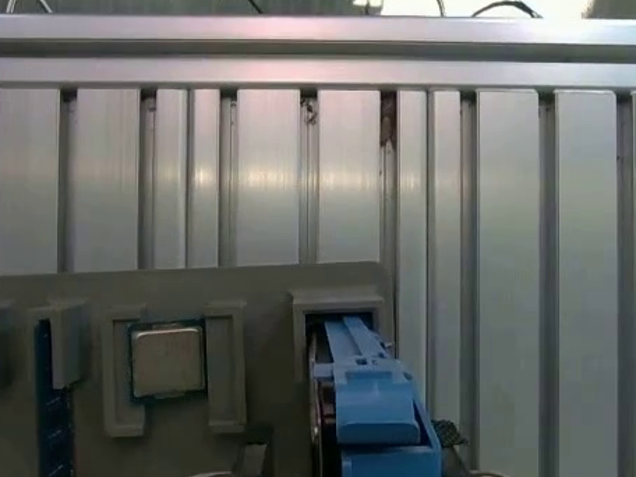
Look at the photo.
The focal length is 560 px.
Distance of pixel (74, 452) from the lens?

approx. 26.0 centimeters

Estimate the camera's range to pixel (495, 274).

approx. 27.9 centimeters

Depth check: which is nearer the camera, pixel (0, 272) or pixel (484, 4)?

pixel (0, 272)

